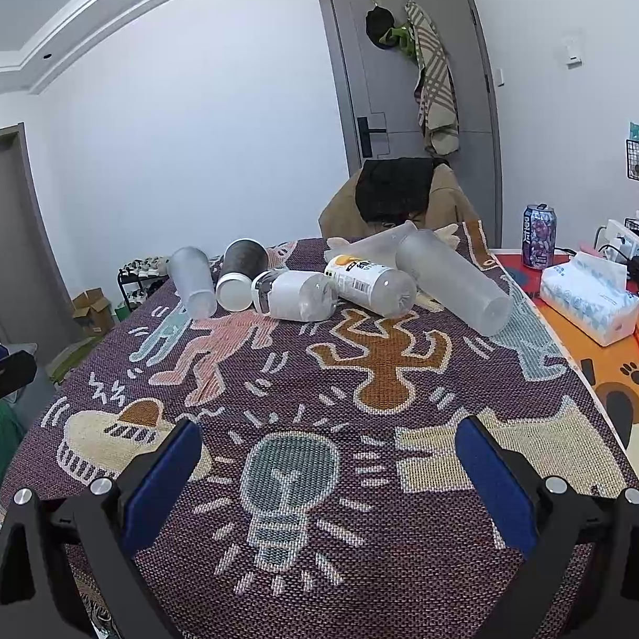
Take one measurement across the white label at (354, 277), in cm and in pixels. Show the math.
Physical span ≈ 5.7 cm
Endpoints: (345, 298), (363, 259)
Span in pixels = √((363 − 345)² + (298 − 259)²) = 43 px
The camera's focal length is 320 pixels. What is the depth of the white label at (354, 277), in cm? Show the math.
Distance = focal length × physical span / span in pixels = 320 × 5.7 / 43 = 42.4 cm
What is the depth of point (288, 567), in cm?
16.7
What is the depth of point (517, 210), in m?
1.439
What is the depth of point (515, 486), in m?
0.068
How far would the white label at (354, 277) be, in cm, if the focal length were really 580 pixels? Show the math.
Distance = focal length × physical span / span in pixels = 580 × 5.7 / 43 = 76.9 cm
